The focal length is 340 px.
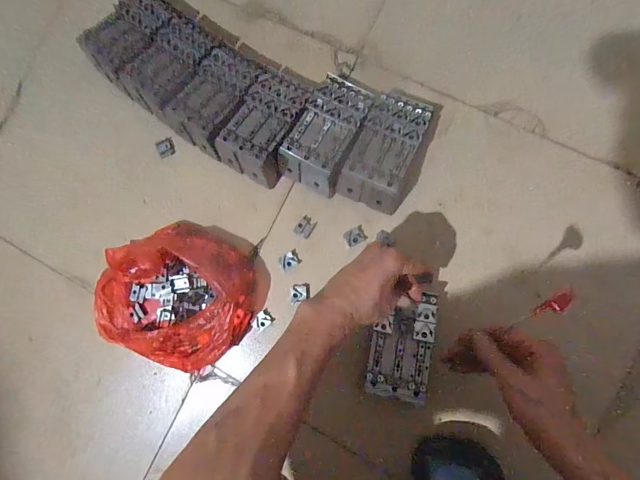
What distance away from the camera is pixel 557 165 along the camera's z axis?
451mm

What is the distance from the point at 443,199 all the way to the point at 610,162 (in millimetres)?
215

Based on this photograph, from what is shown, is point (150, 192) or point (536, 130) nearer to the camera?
point (536, 130)

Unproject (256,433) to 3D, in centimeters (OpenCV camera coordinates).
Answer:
(-4.7, 14.4, 25.6)

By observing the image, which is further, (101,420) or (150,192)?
(101,420)

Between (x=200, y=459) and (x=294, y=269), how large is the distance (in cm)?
27.9

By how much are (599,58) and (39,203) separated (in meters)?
0.913

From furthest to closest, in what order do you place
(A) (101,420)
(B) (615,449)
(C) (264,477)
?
(A) (101,420) > (B) (615,449) > (C) (264,477)

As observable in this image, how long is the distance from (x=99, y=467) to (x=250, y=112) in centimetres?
89.0

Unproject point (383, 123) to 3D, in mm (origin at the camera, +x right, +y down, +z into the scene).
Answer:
(82, -151, 446)

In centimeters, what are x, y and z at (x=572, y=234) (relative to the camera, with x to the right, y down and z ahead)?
(32.8, -0.7, 44.7)

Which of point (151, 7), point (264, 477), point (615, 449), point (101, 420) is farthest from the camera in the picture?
point (101, 420)

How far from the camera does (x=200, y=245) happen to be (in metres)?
0.470

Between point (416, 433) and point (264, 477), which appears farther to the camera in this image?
point (416, 433)

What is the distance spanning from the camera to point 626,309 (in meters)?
0.436

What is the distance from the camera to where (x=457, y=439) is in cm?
45.5

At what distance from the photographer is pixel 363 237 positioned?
48.1 cm

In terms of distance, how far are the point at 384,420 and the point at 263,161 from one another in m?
0.397

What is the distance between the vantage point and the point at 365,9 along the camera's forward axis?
1.623 feet

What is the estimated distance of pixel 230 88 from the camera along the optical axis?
1.556ft

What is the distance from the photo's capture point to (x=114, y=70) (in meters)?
0.486

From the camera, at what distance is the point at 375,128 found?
1.459 feet

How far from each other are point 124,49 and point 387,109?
0.380 meters
